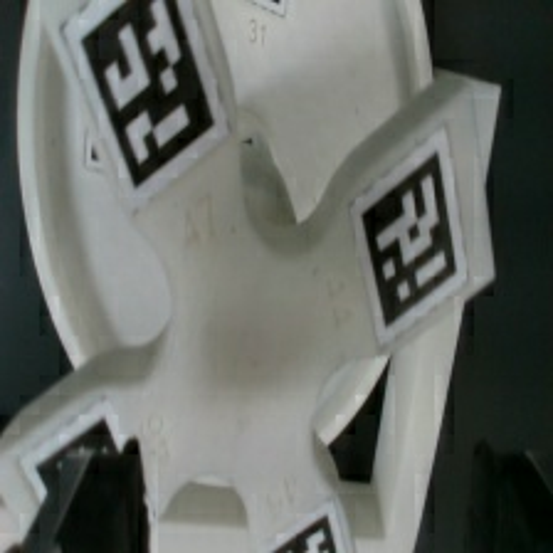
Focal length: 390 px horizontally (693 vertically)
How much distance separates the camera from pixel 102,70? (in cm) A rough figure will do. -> 8 centimetres.
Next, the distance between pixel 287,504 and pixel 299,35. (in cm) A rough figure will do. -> 13 centimetres.
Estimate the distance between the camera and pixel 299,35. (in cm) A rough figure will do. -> 19 centimetres.
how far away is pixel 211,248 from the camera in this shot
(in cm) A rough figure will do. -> 9 centimetres.
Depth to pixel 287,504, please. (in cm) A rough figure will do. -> 11 centimetres.
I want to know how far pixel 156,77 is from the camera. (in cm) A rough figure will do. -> 8 centimetres.
